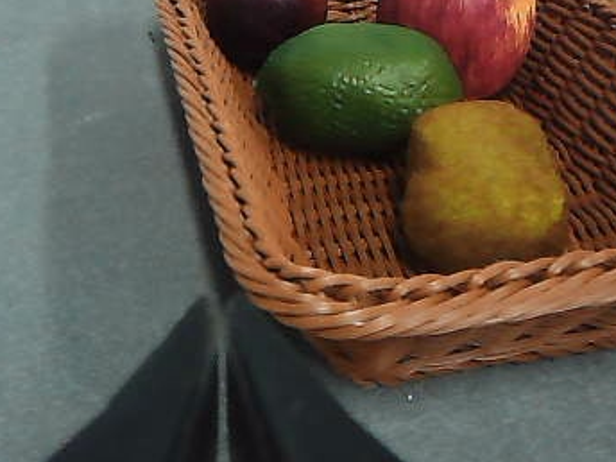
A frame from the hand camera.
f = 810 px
Would the green fruit at pixel x=346, y=86 make it through a 0.07 metres-wide passage? Answer in JSON. Answer: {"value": true}
Work out how long the green fruit at pixel x=346, y=86 is. [meters] No need to be exact. Answer in JSON. Answer: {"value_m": 0.08}
Distance of the green fruit at pixel x=346, y=86 from the lens (meters)? No need to be exact. Answer in JSON. Answer: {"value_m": 0.32}
